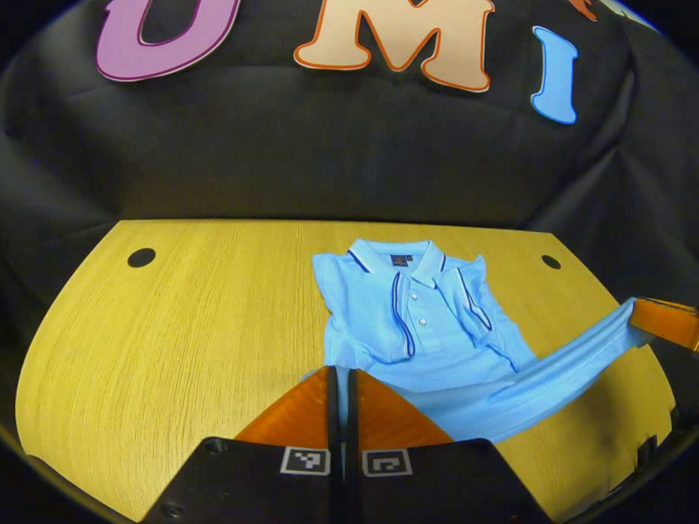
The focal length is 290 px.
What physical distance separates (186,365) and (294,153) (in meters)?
0.38

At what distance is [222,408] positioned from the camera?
22.3 centimetres

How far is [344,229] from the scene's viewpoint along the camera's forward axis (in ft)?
1.72

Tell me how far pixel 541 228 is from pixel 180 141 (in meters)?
0.83

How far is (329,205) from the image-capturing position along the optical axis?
510 mm

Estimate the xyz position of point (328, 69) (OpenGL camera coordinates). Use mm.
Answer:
(-29, 314, -314)

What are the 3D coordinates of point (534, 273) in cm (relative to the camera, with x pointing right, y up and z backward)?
(36.5, -2.8, -47.1)

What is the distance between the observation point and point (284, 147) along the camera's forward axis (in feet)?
1.34

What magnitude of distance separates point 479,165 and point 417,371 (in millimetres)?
423

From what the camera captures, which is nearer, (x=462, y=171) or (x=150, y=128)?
(x=150, y=128)

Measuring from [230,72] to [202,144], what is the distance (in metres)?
0.14

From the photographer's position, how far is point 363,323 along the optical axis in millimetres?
331

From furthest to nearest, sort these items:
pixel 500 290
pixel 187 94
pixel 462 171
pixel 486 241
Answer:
pixel 486 241, pixel 462 171, pixel 500 290, pixel 187 94

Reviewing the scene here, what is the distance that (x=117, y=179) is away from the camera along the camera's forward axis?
0.37 metres

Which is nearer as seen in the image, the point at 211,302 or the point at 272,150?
the point at 211,302

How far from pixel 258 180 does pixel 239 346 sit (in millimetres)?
311

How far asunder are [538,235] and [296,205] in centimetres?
60.1

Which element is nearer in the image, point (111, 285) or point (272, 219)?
point (111, 285)

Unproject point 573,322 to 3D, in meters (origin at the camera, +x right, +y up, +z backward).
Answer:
(0.388, -0.121, -0.365)

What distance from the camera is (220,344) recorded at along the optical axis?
28.7 cm

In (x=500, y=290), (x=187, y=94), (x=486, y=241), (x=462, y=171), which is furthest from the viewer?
(x=486, y=241)

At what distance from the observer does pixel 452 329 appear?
341mm

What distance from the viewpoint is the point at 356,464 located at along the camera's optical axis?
64 millimetres
